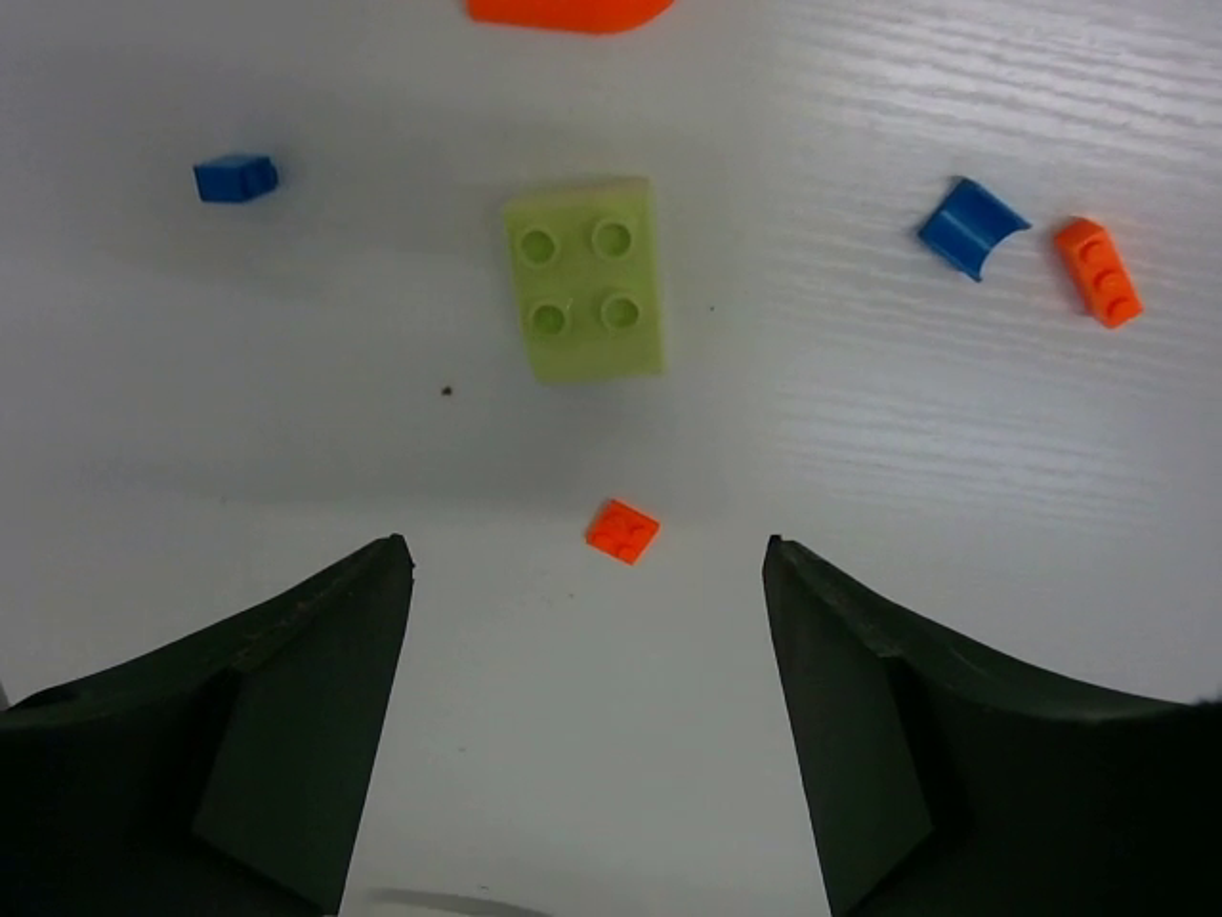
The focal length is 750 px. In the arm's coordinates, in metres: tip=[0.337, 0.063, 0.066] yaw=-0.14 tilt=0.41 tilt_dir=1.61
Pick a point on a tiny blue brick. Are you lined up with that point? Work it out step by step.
Tiny blue brick: at (231, 180)
Where the gripper would land: (608, 428)
Offset right in the picture ≈ -0.080 m
Offset up in the picture ≈ 0.065 m
Picture right, in the arm's axes = (cos(yaw), sin(yaw)) = (cos(-0.14), sin(-0.14)) = (0.990, -0.140)
Picture up, in the arm's axes = (-sin(yaw), cos(yaw)) = (0.140, 0.990)
Move = offset right × picture right + offset up × picture up = -0.080 × (0.990, -0.140) + 0.065 × (0.140, 0.990) = (-0.070, 0.076) m
Goal = tip + move = (0.337, 0.063) + (-0.070, 0.076) = (0.267, 0.139) m
Distance to move = √((-0.070)² + 0.076²) = 0.103 m
Lined up (within 0.02 m)? 0.103 ≥ 0.02, so no
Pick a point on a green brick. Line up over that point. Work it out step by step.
Green brick: at (583, 253)
Where the gripper would land: (608, 428)
Offset right in the picture ≈ -0.003 m
Offset up in the picture ≈ 0.051 m
Picture right, in the arm's axes = (cos(yaw), sin(yaw)) = (cos(-0.14), sin(-0.14)) = (0.990, -0.140)
Picture up, in the arm's axes = (-sin(yaw), cos(yaw)) = (0.140, 0.990)
Move = offset right × picture right + offset up × picture up = -0.003 × (0.990, -0.140) + 0.051 × (0.140, 0.990) = (0.004, 0.051) m
Goal = tip + move = (0.337, 0.063) + (0.004, 0.051) = (0.341, 0.114) m
Distance to move = √(0.004² + 0.051²) = 0.051 m
Lined up before the move (within 0.02 m)? 0.051 ≥ 0.02, so no
